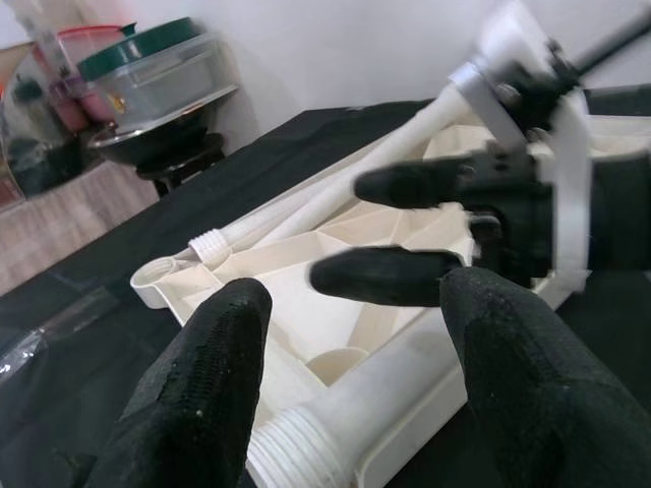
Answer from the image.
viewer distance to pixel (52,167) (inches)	43
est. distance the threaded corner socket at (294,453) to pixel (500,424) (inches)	6
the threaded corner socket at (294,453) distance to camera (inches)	7
